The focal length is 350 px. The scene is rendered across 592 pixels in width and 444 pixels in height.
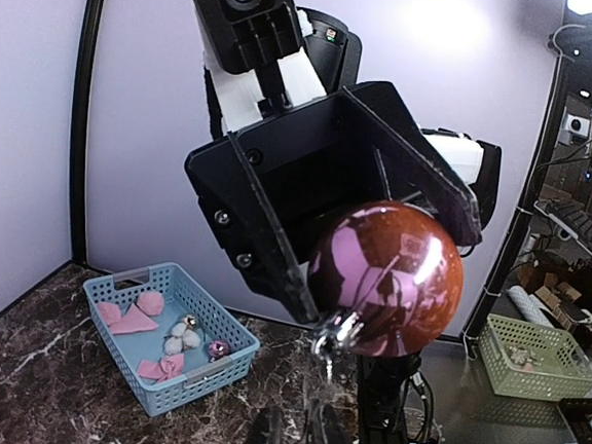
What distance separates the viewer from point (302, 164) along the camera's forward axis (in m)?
0.153

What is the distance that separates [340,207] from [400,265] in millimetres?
78

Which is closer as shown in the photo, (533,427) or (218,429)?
(218,429)

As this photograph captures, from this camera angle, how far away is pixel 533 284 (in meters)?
2.961

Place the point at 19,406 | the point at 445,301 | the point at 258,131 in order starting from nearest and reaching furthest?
the point at 445,301 → the point at 258,131 → the point at 19,406

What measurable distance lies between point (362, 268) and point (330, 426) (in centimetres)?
4.0

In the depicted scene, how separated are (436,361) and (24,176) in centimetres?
96.5

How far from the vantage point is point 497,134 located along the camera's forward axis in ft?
2.036

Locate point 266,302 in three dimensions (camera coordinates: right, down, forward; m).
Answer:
(-0.068, 0.187, 0.805)

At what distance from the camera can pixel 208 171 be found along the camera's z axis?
125mm

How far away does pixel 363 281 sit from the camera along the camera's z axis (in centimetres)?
8.5

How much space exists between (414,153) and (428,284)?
41 mm

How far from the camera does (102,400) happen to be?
1.429 feet

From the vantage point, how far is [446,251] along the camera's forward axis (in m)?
0.090

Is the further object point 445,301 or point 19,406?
point 19,406

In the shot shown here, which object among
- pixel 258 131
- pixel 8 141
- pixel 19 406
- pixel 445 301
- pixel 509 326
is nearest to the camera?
pixel 445 301

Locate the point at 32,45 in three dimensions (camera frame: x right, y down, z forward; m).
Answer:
(-0.504, -0.345, 0.487)

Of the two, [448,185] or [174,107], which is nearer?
[448,185]

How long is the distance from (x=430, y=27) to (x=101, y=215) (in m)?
0.849

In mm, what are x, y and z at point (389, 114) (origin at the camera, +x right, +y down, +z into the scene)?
(34, -39, 120)

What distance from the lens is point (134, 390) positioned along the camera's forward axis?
0.454 meters

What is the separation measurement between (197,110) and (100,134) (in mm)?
260

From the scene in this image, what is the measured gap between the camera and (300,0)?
1.924ft
